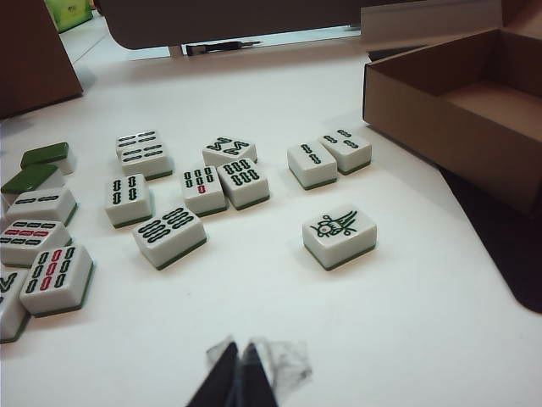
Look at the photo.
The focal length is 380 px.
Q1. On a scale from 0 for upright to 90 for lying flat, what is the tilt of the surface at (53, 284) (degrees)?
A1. Roughly 87 deg

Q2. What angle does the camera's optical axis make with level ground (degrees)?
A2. Roughly 38 deg

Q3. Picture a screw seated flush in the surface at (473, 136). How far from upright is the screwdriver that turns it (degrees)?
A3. Roughly 89 deg

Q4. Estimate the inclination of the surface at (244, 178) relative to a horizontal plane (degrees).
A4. Roughly 2 deg

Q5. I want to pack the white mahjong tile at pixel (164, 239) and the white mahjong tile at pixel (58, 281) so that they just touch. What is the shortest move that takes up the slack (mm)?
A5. Roughly 33 millimetres

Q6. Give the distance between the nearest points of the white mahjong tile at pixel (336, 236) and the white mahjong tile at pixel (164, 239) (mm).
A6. Roughly 76 millimetres

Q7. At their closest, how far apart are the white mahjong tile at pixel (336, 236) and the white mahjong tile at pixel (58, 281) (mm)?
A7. Roughly 154 millimetres

